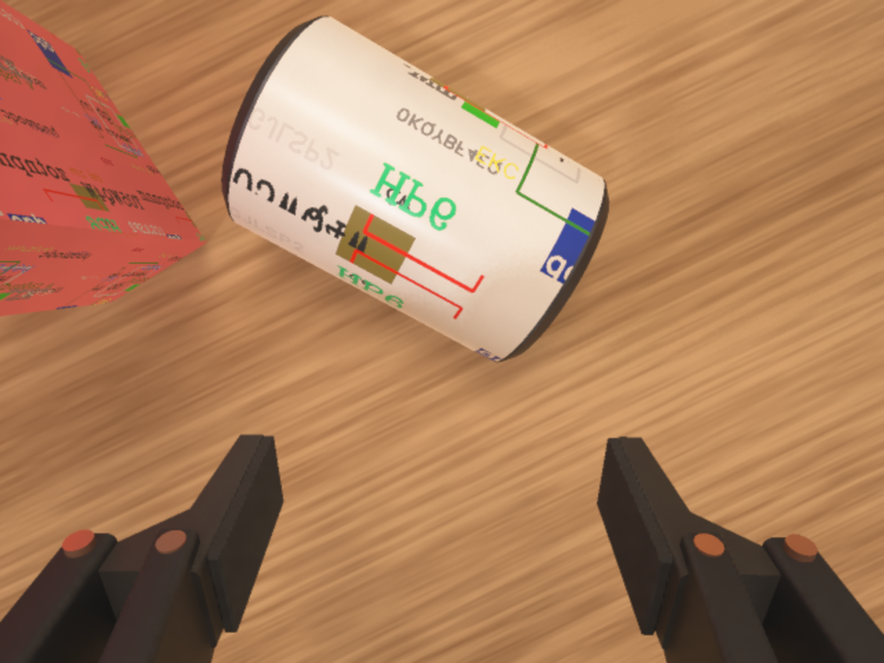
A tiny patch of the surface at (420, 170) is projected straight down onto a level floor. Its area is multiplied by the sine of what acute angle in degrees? approximately 86 deg
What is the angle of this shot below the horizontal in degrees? approximately 83 deg
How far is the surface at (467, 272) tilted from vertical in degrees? approximately 65 deg
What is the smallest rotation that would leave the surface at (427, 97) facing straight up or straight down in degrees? approximately 42 deg
